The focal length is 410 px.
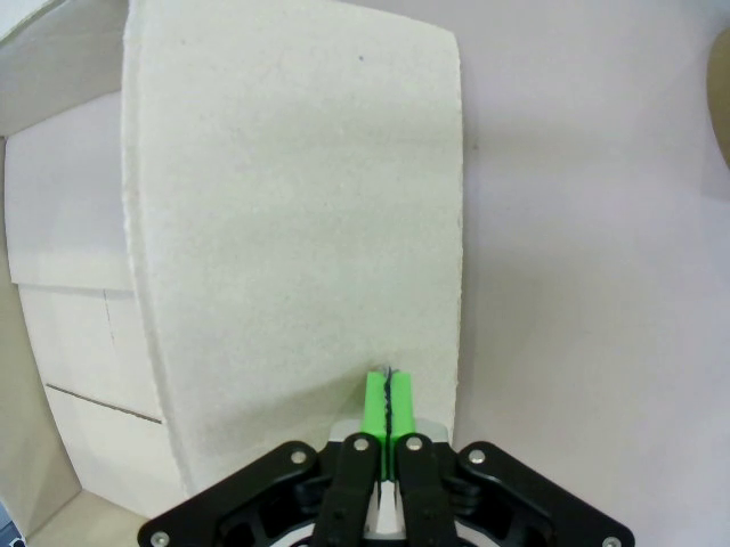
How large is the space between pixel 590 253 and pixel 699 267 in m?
0.068

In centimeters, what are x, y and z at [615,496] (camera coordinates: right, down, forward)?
(15.9, 13.5, 19.7)

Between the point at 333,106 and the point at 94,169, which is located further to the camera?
the point at 94,169

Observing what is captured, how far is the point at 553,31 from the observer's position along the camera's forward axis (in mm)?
149

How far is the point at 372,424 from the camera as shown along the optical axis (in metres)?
0.113

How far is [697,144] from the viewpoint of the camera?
14.5cm

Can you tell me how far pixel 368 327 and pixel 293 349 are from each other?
3.0cm

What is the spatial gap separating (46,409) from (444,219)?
14.65 inches

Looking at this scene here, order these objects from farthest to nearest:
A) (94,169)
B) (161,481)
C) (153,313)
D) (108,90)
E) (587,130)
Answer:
(161,481) → (94,169) → (108,90) → (587,130) → (153,313)

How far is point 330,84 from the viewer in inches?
4.74

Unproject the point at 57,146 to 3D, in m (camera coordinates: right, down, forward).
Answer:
(-0.213, -0.095, 0.213)

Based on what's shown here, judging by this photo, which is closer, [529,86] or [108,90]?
[529,86]

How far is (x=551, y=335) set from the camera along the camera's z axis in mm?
185

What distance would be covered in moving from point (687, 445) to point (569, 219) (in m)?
0.168

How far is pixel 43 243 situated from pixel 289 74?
0.250 m

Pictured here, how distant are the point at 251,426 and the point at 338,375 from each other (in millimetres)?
36

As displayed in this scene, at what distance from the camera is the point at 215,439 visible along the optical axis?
11.9 centimetres

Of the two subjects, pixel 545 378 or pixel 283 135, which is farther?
pixel 545 378

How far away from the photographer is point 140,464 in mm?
267

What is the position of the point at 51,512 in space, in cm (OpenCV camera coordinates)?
(-29.9, 21.9, 25.7)

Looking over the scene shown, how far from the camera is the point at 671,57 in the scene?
0.137 meters

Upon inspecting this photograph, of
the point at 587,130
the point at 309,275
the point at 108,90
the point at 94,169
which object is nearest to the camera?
the point at 309,275

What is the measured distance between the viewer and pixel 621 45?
0.143 metres
